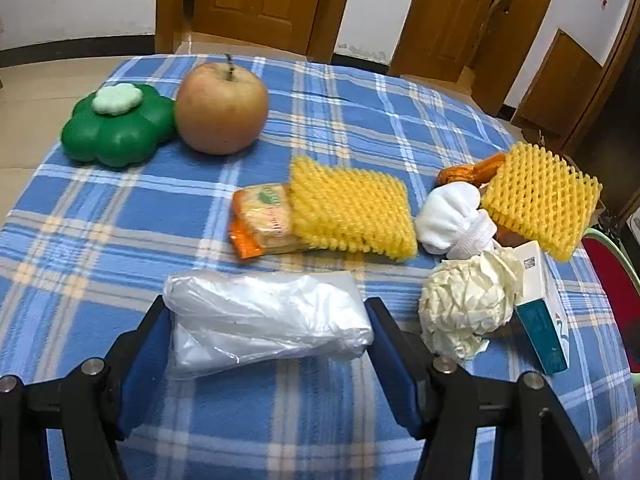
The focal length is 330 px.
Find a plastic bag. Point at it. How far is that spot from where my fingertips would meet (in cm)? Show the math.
Where the fingertips would meet: at (272, 301), depth ≈ 13.1 cm
Plastic bag: at (230, 321), depth ≈ 10.2 cm
Forward = object depth - fingertip depth = 10.2 - 13.1 = -2.9 cm
Right of the fingertips ≈ -1.4 cm
Down from the fingertips ≈ 0.0 cm
Distance = √(forward² + right² + down²) = √((-2.9)² + (-1.4)² + 0.0²) = 3.2 cm
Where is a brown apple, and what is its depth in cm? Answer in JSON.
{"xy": [222, 101], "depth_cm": 19.5}
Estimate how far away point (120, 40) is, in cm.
148.7
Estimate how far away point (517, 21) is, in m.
1.417
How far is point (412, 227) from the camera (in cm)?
18.9
